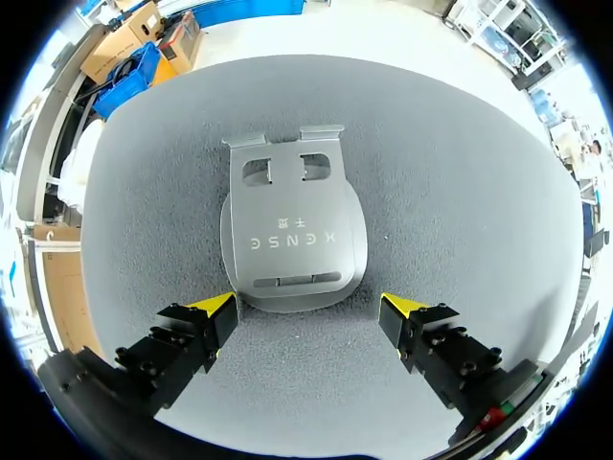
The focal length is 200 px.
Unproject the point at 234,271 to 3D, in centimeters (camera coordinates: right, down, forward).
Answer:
(-4.3, 2.7, 10.9)

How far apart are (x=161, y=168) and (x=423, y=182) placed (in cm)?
18.1

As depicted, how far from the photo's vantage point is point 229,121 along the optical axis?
0.12 metres

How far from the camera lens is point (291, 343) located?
108 mm

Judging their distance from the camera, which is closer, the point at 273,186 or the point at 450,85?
the point at 273,186

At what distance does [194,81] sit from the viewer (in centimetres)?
11.6

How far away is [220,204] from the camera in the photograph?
0.11 meters

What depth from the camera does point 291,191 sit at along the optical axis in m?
0.10

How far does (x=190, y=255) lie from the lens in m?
0.11

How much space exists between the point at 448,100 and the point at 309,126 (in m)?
0.15

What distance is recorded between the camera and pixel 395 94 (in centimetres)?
12.1

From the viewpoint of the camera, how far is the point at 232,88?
0.382 ft

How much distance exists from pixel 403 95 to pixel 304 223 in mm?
129

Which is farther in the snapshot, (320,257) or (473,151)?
(473,151)

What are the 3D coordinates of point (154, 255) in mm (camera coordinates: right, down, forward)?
(-104, 21, 108)

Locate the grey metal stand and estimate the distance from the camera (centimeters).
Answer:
(292, 231), 9.5 centimeters

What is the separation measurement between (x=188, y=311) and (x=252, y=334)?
5.1 cm
